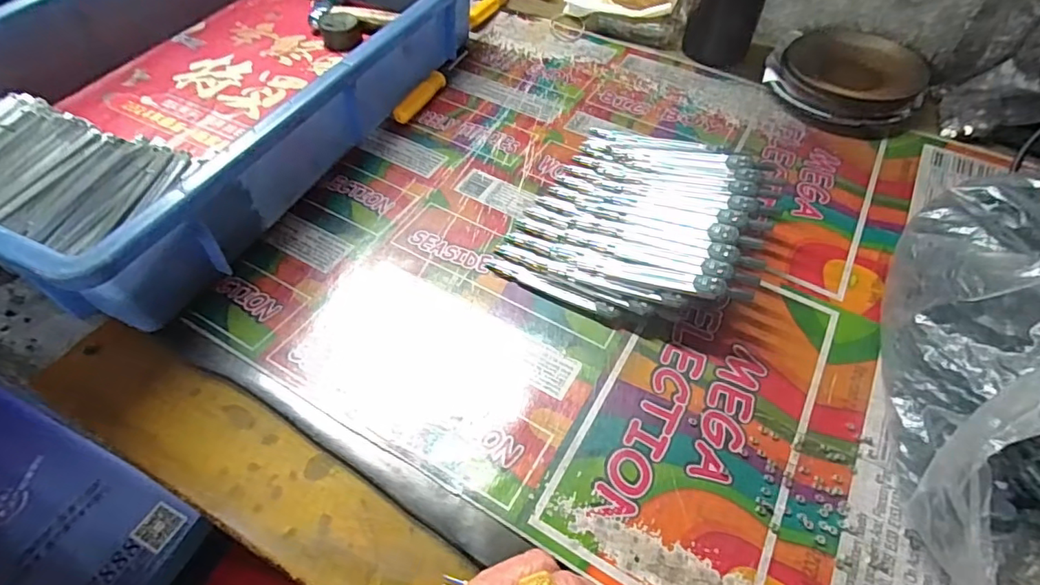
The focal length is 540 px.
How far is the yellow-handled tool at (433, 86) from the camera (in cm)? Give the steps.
Edge pixels: (395, 121), (467, 51)
True size across the view ≈ 9.2 cm
Apparent size = sqrt((467 - 395)^2 + (121 - 51)^2) = 100 px
Distance = focal length * true size / apparent size = 540 * 9.2 / 100 = 49.7 cm
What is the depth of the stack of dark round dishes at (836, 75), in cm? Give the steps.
Edge pixels: (769, 54), (921, 105)
True size across the view ≈ 14.6 cm
Apparent size = sqrt((921 - 769)^2 + (105 - 54)^2) = 160 px
Distance = focal length * true size / apparent size = 540 * 14.6 / 160 = 49.3 cm
